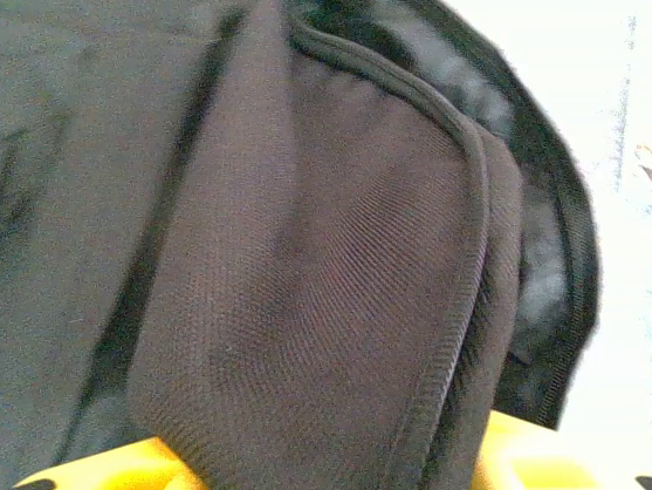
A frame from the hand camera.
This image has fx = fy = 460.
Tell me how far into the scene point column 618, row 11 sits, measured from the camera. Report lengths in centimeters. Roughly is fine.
37 cm.
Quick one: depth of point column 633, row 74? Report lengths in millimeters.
354 mm.
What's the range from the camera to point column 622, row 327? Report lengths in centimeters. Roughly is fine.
31 cm.
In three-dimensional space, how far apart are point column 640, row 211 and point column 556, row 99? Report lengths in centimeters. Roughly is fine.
10 cm.
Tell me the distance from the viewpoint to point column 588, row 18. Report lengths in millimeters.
360 mm.
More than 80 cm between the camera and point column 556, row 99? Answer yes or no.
No.
